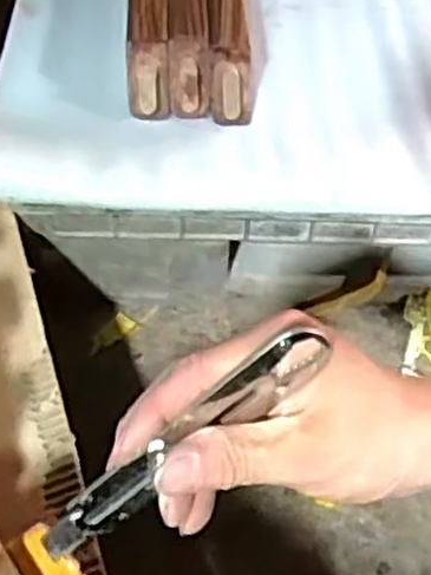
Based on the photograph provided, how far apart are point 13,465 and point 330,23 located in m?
0.612

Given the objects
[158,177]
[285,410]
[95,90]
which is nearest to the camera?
[285,410]

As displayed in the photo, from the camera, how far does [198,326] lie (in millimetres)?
894

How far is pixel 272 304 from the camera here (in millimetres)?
891

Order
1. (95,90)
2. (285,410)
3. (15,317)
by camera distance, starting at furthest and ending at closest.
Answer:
(95,90) → (15,317) → (285,410)

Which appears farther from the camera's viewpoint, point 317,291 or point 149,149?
point 317,291

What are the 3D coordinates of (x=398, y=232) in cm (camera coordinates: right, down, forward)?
(17.3, -5.2, 76.5)

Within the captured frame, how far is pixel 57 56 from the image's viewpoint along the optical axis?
34.29 inches

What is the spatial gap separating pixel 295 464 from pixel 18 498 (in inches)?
13.08

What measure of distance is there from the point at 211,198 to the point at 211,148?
74 mm

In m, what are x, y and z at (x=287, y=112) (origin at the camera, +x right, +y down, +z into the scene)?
(0.075, -0.183, 0.845)

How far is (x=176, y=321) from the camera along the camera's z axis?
0.893 metres

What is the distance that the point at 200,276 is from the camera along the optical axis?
0.867 metres

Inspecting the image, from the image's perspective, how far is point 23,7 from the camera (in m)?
0.905

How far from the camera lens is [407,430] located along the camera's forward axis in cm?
33.1

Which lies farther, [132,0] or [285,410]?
[132,0]

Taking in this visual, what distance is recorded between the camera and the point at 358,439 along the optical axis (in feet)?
1.063

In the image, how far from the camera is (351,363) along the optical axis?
33.5 centimetres

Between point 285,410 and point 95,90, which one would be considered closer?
point 285,410

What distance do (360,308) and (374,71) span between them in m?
0.266

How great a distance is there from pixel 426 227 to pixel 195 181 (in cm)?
22.3

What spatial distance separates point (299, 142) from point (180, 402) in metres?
0.536

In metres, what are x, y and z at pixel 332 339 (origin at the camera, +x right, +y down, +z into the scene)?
(0.049, 0.021, 0.342)
